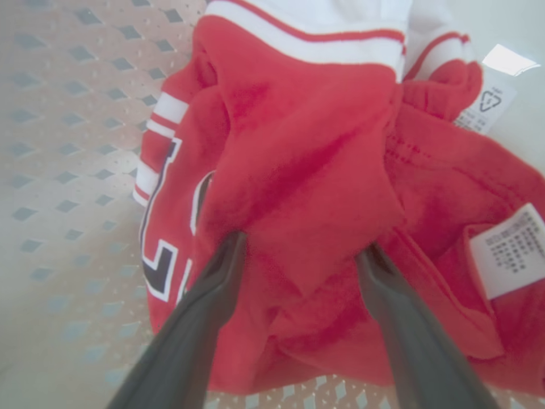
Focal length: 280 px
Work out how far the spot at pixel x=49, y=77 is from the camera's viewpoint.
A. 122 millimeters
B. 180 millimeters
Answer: A
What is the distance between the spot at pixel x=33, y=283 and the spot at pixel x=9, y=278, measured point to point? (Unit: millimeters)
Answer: 9 millimeters.
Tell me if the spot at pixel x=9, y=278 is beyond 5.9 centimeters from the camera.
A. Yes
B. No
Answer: A
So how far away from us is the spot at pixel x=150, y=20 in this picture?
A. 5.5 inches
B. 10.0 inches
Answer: A
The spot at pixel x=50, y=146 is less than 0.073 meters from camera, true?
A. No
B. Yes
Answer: A
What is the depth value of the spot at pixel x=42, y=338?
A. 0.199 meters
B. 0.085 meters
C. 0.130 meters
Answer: C
